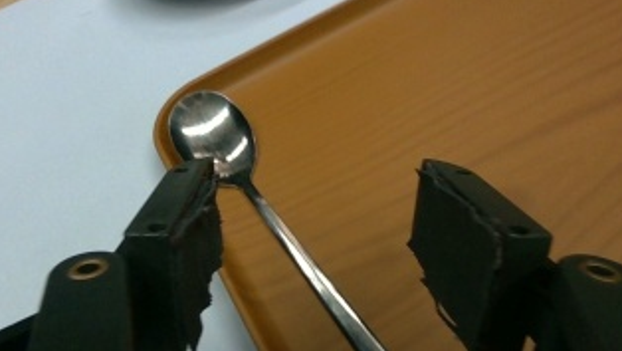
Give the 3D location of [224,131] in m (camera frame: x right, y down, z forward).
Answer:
(-0.041, -0.020, 0.199)

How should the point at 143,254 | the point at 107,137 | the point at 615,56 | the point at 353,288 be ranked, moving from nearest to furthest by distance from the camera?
1. the point at 143,254
2. the point at 353,288
3. the point at 615,56
4. the point at 107,137

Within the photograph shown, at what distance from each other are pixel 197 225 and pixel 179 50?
21.6cm

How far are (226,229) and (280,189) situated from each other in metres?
0.029

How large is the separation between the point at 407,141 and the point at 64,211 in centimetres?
16.8

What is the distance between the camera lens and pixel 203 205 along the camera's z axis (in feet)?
0.284

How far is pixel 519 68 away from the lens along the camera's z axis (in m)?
0.212

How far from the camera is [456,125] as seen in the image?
0.198 m

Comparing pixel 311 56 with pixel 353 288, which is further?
pixel 311 56

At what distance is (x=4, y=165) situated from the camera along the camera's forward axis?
229mm

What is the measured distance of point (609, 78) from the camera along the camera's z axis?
202mm

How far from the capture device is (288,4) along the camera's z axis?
0.279 meters

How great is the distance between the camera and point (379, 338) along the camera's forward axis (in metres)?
0.148

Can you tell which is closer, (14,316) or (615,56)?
(14,316)

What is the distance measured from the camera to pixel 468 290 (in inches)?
3.30

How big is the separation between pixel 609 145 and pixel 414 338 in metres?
0.113

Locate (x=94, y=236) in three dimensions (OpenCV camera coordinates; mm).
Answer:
(-101, 29, 191)

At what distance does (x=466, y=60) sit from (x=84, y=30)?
261mm

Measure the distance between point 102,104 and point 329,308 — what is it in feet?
0.608

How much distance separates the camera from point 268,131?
21.0 cm

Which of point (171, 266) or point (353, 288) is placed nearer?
point (171, 266)

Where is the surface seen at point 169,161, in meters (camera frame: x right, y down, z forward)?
(-0.065, -0.006, 0.191)

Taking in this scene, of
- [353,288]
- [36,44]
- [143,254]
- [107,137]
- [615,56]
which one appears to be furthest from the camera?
[36,44]
